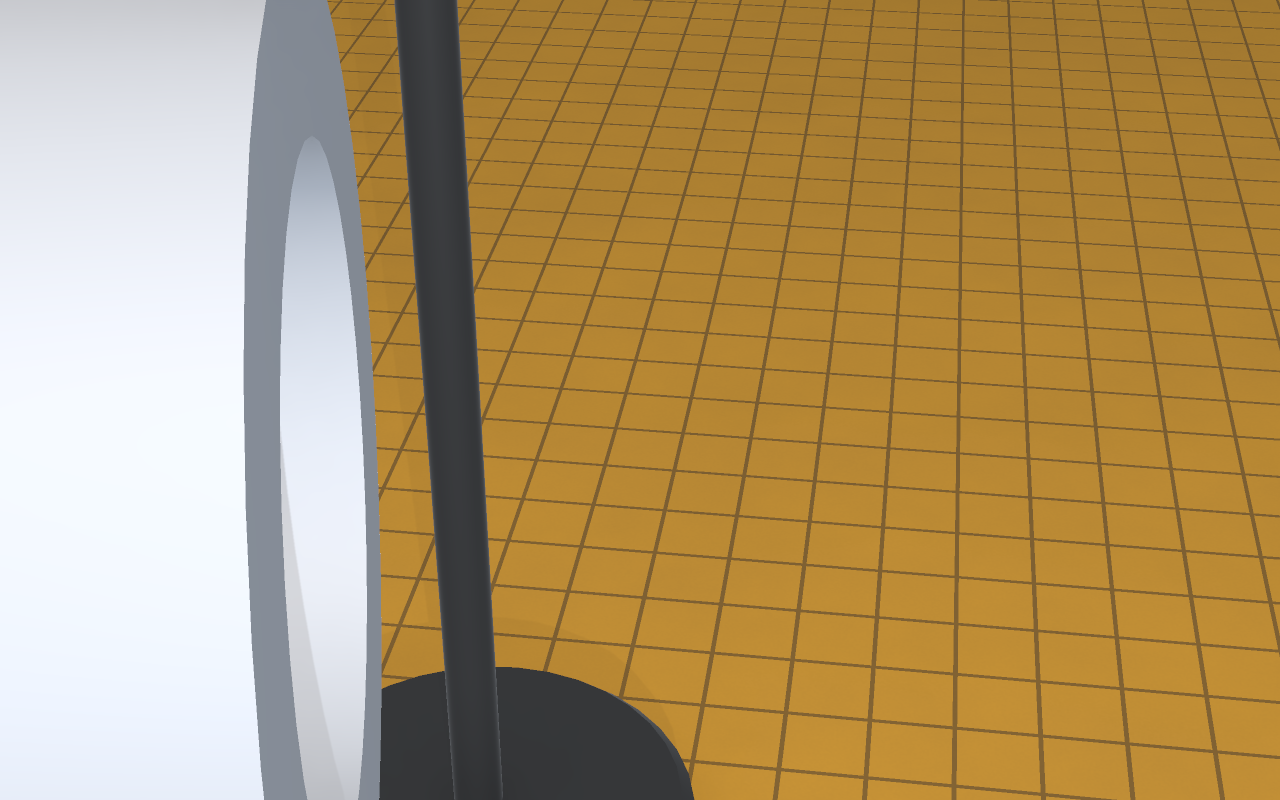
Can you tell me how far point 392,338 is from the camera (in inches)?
26.56

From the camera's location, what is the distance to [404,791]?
46.2 centimetres

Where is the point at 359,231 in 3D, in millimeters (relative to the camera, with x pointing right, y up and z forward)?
(-36, 21, 247)

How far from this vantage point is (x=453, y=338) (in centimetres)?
38.8

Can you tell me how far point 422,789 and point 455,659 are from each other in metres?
0.048

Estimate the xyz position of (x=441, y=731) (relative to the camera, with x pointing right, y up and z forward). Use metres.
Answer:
(-0.049, -0.082, 0.480)

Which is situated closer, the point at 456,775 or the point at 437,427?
the point at 437,427

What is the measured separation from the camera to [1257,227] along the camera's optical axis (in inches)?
29.28

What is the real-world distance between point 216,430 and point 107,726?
0.024m

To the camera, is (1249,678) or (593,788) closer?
(593,788)

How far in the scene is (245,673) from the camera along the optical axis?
0.147 metres

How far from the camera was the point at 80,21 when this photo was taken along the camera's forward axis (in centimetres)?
16.5

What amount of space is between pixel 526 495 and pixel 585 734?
0.417ft

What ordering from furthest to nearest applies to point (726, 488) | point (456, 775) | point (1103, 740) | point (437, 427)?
point (726, 488) → point (1103, 740) → point (456, 775) → point (437, 427)

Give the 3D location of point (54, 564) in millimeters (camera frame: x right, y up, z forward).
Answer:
(-44, -12, 145)

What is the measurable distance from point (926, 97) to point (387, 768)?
48.2 centimetres

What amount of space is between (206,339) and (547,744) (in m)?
0.340

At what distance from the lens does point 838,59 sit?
892 mm

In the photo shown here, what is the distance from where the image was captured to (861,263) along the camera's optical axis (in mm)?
720

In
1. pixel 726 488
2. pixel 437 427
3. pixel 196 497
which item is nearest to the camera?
pixel 196 497

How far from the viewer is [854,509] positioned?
58.5 centimetres

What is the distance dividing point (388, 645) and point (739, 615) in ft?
0.319
